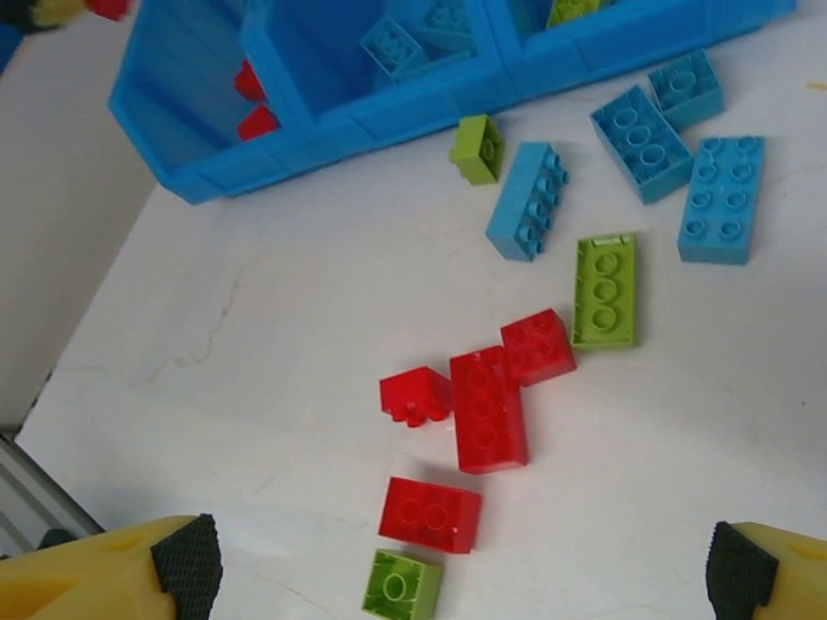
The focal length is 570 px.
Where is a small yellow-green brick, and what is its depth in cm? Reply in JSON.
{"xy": [403, 589], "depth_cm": 29.8}
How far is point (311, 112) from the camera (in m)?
0.388
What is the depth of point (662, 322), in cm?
29.3
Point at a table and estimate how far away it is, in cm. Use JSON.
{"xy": [807, 476], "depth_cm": 24.2}
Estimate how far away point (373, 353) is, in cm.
37.4
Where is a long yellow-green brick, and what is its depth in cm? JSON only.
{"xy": [604, 288], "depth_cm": 30.6}
